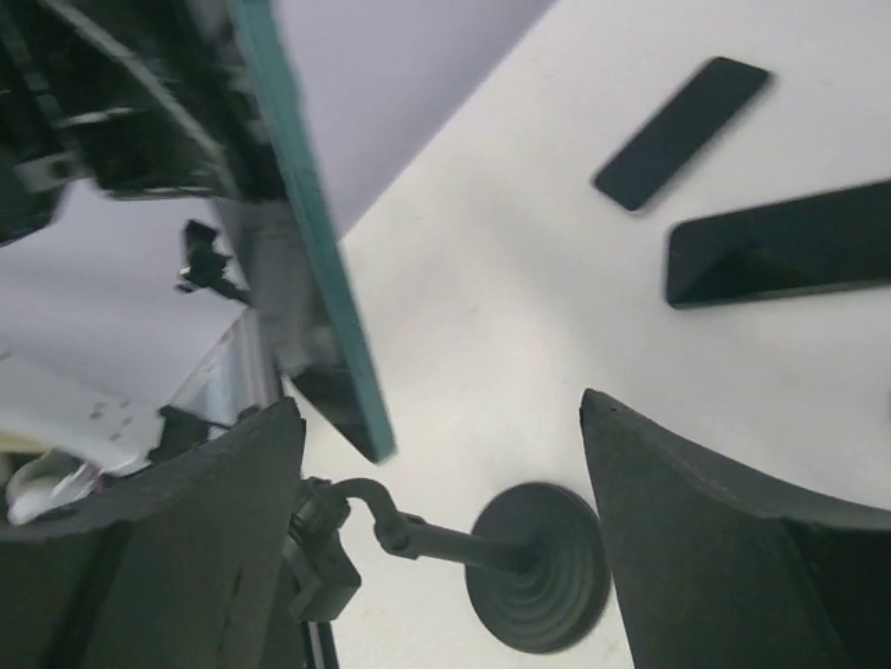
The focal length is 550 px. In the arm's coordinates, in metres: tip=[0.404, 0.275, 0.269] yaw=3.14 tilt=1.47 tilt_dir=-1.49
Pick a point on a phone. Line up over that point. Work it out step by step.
Phone: at (726, 84)
Spot straight below the gripper: (712, 551)
Gap right in the picture: about 0.101 m
Gap up in the picture: about 0.339 m
Picture right, in the arm's axes = (cos(yaw), sin(yaw)) = (cos(3.14), sin(3.14)) = (-1.000, 0.002)
Picture up, in the arm's axes = (-sin(yaw), cos(yaw)) = (-0.002, -1.000)
Move = gap right * picture right + gap up * picture up = 0.101 * (-1.000, 0.002) + 0.339 * (-0.002, -1.000) = (-0.102, -0.339) m
Goal = tip + move = (0.404, 0.275) + (-0.102, -0.339) = (0.302, -0.064) m
Length of the move = sqrt((-0.102)^2 + (-0.339)^2) = 0.354 m
Lined up before moving (within 0.02 m)? 0.354 >= 0.02, so no
